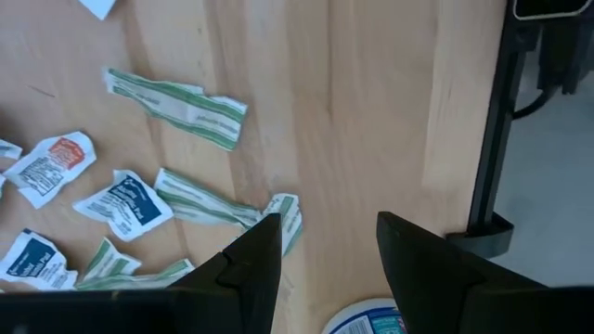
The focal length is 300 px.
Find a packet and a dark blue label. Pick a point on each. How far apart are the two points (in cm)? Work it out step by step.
Packet: pixel (60, 158), depth ≈ 19.0 cm
Dark blue label: pixel (128, 190), depth ≈ 20.3 cm
Offset across the image ≈ 4.3 cm
Depth offset = 20.3 - 19.0 = 1.3 cm
Distance = √(offset across the image² + depth offset²) = √(4.3² + 1.3²) = 4.5 cm
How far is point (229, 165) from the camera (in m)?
0.20
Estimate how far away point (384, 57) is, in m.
0.19
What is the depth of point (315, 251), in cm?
24.1
